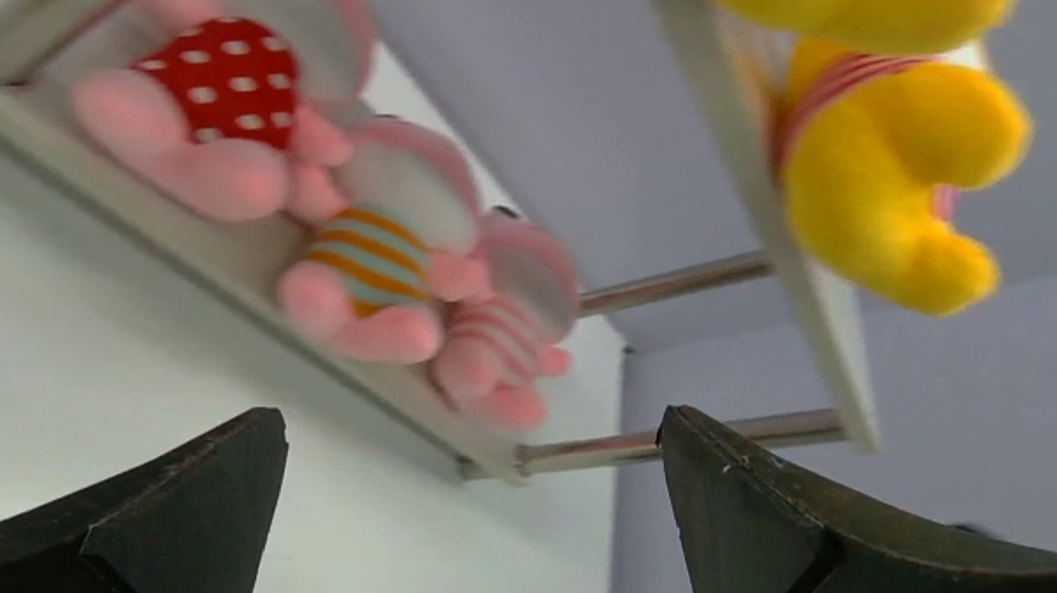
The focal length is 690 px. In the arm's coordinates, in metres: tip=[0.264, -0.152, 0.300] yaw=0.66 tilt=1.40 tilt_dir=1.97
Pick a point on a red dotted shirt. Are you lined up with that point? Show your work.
Red dotted shirt: pixel (232, 72)
Where the gripper would land if it went straight down: left of the picture
Gap right in the picture ≈ 0.027 m
Gap up in the picture ≈ 0.203 m
Picture right, in the arm's axes = (cos(yaw), sin(yaw)) = (cos(0.66), sin(0.66)) = (0.790, 0.613)
Picture up, in the arm's axes = (-sin(yaw), cos(yaw)) = (-0.613, 0.790)
Move = gap right × picture right + gap up × picture up = 0.027 × (0.790, 0.613) + 0.203 × (-0.613, 0.790) = (-0.103, 0.177) m
New position = tip + move = (0.264, -0.152) + (-0.103, 0.177) = (0.161, 0.025) m
Length of the move = √((-0.103)² + 0.177²) = 0.205 m
Lined up (within 0.02 m)? 0.205 ≥ 0.02, so no
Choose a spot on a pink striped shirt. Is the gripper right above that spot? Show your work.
Pink striped shirt: pixel (855, 69)
Where the gripper would land if it went straight down: left of the picture
Gap right in the picture ≈ 0.129 m
Gap up in the picture ≈ 0.157 m
Picture right, in the arm's axes = (cos(yaw), sin(yaw)) = (cos(0.66), sin(0.66)) = (0.790, 0.613)
Picture up, in the arm's axes = (-sin(yaw), cos(yaw)) = (-0.613, 0.790)
Move = gap right × picture right + gap up × picture up = 0.129 × (0.790, 0.613) + 0.157 × (-0.613, 0.790) = (0.006, 0.203) m
New position = tip + move = (0.264, -0.152) + (0.006, 0.203) = (0.270, 0.051) m
Length of the move = √(0.006² + 0.203²) = 0.203 m
Lined up (within 0.02 m)? 0.203 ≥ 0.02, so no
